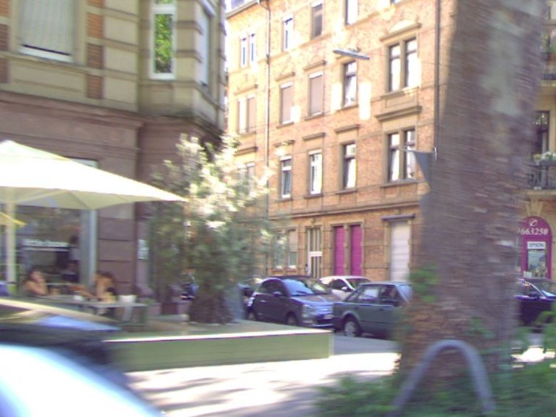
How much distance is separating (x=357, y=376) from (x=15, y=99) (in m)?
11.9

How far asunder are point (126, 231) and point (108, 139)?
185cm

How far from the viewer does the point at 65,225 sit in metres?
21.3

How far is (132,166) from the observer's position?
1628cm

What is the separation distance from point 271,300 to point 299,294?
96 centimetres

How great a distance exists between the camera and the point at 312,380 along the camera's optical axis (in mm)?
9070

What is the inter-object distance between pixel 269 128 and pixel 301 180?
4186mm

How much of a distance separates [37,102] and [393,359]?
38.8 feet

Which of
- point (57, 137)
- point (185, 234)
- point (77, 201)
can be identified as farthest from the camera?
point (57, 137)

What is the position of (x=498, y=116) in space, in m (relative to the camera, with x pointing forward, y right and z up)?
(4.60, 1.40, 0.57)

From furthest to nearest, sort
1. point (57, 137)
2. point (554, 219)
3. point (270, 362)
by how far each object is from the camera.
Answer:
1. point (554, 219)
2. point (57, 137)
3. point (270, 362)

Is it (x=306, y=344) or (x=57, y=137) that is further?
(x=57, y=137)

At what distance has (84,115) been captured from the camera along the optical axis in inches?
619

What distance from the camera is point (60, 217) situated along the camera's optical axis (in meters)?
21.2

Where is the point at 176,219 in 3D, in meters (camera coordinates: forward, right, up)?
(11.98, -1.55, -0.19)

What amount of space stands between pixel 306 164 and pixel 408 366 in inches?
1221

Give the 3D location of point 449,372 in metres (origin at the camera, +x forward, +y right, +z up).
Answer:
(4.62, 1.11, -1.03)

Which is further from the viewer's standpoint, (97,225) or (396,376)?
(97,225)

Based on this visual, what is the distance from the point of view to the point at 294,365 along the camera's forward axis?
405 inches

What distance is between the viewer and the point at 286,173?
3973 centimetres

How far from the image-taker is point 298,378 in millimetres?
9145

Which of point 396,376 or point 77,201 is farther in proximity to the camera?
point 77,201

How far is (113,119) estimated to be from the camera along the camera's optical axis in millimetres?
16033
